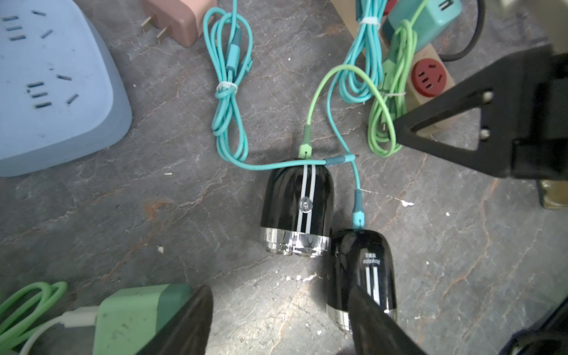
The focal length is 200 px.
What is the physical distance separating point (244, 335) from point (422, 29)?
26.4 cm

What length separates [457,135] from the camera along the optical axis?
24.1 cm

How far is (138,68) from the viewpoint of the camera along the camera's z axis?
161 millimetres

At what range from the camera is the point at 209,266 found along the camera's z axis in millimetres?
153

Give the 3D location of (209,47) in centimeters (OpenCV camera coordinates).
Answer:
(-5.8, -9.9, 15.9)

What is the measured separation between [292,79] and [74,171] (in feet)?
0.615

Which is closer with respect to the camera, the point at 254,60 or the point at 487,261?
the point at 254,60

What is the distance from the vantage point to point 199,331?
0.250 feet

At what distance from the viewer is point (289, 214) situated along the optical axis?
0.462ft

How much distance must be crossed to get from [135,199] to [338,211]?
0.168 meters

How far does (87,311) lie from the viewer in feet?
0.381

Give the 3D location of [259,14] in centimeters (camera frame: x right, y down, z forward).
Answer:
(-2.3, -15.4, 19.7)

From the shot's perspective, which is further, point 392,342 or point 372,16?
point 372,16

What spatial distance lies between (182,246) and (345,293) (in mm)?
126

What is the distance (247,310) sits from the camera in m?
0.155

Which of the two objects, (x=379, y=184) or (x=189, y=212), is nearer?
(x=189, y=212)

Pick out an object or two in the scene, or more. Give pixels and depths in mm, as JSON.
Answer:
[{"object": "green-cabled shaver", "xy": [297, 209], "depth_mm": 143}, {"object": "light-green connector", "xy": [305, 141], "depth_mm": 169}, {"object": "teal-cabled shaver", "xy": [362, 276], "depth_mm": 149}, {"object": "light-green adapter", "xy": [138, 319], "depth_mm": 115}, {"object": "teal connector", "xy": [357, 212], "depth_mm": 170}]

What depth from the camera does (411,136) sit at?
16.5cm
